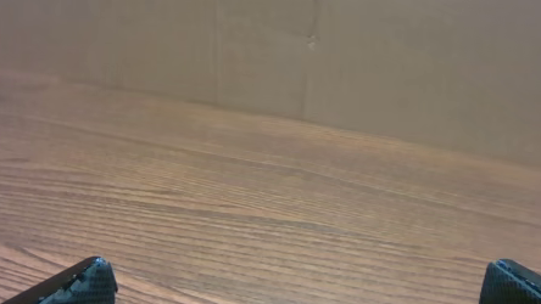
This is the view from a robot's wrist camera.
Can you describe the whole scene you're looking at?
A brown surface with visible wood grain fills most of the view, and nothing is resting on the part I can see. Behind it is a plain, dull grey-brown panel or wall. The dark tips of my gripper show at the bottom left and bottom right corners.
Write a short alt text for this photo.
A bare brown wood-grained surface meets a plain grey-brown backdrop, with dark gripper tips at the lower corners.
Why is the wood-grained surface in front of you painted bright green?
It isn't bright green; the wood-grained surface is brown.
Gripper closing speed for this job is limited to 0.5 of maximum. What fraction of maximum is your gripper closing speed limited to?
My gripper closing speed is limited to 0.5 of maximum.
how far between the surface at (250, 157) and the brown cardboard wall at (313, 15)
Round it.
approx. 22 centimeters
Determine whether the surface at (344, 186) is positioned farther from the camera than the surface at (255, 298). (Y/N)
Y
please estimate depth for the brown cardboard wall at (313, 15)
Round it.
approx. 56 centimeters
